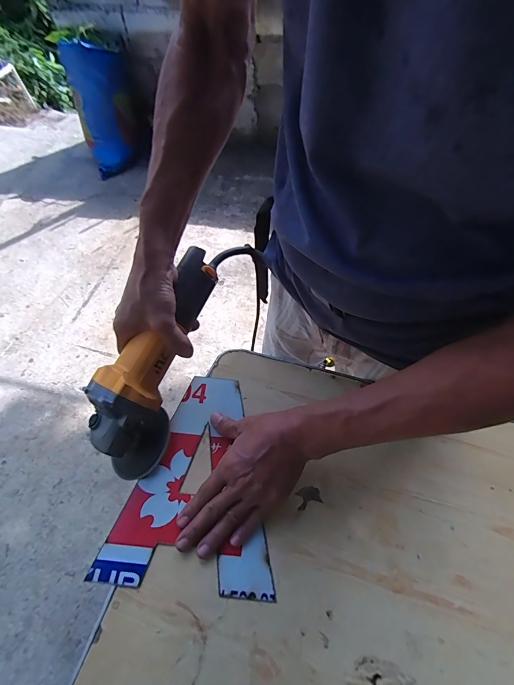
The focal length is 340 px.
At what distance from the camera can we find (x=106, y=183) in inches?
81.85

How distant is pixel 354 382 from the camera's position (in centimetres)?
48.8

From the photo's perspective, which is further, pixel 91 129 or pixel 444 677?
pixel 91 129

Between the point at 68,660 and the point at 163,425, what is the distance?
958mm

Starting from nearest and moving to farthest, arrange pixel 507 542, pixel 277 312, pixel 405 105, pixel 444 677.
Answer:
pixel 405 105, pixel 444 677, pixel 507 542, pixel 277 312

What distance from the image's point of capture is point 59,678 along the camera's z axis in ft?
2.891

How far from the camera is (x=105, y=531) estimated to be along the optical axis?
1065mm

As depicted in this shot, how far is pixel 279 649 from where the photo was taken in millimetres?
338

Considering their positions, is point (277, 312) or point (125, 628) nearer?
point (125, 628)

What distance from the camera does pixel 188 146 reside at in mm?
364

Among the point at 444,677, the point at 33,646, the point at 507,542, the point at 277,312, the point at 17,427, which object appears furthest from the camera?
the point at 17,427

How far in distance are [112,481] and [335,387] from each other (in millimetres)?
967

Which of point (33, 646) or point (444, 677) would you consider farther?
point (33, 646)

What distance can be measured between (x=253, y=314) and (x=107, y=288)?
0.716m

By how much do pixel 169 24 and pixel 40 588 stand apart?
2555 mm

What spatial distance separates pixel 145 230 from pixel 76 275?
1515 mm

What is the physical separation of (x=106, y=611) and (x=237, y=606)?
0.437 ft

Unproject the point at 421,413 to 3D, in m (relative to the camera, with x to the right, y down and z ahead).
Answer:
(0.139, 0.060, 0.290)

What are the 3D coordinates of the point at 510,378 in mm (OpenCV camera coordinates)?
(182, 26, 246)

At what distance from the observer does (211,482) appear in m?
0.390

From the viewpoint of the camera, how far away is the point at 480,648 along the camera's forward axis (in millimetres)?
342

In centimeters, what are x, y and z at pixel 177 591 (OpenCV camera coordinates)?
(-8.4, 26.2, 36.0)

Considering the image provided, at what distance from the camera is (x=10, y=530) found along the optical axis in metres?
1.080
